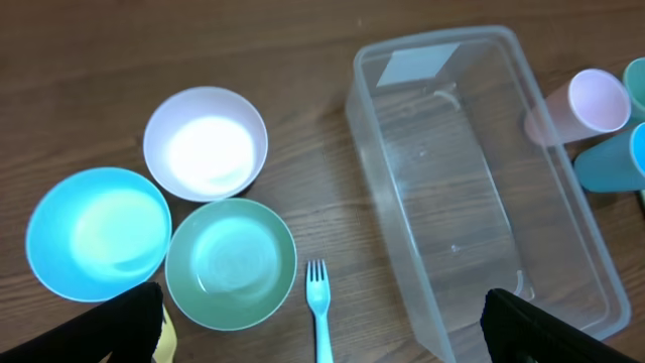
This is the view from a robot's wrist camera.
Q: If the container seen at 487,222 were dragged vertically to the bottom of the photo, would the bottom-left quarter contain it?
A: no
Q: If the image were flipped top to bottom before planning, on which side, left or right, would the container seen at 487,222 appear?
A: right
